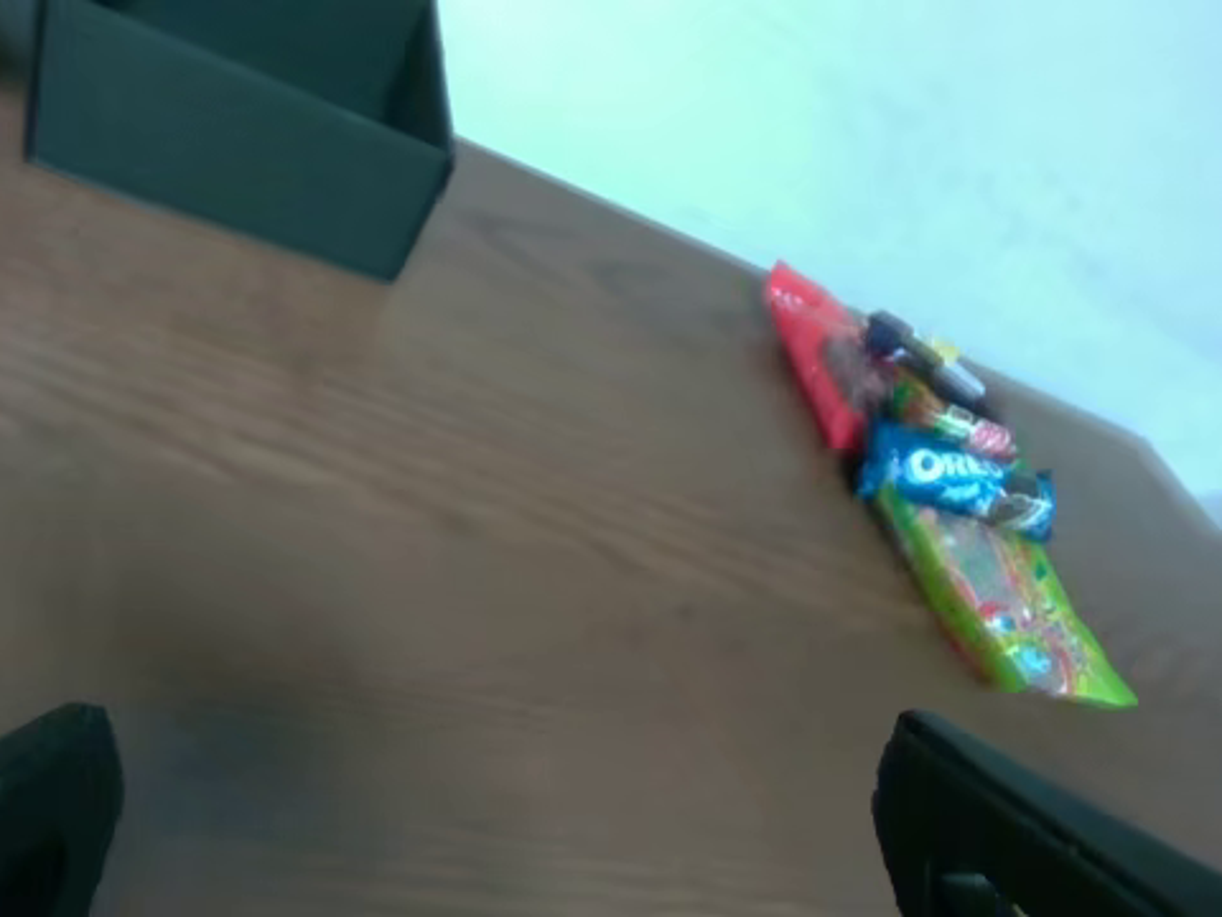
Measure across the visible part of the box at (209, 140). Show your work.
Actual size ≈ 19.0 cm
Endpoints: (29, 140), (451, 140)
Apparent size = 451 − 29 = 422 px
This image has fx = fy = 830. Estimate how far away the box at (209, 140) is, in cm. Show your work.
Depth = focal length × actual size / apparent size = 830 × 19.0 / 422 = 37.4 cm
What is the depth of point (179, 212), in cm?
39.7
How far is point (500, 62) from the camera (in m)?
0.58
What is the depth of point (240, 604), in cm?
28.9
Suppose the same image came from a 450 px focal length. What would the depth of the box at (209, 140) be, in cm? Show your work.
Depth = focal length × actual size / apparent size = 450 × 19.0 / 422 = 20.3 cm
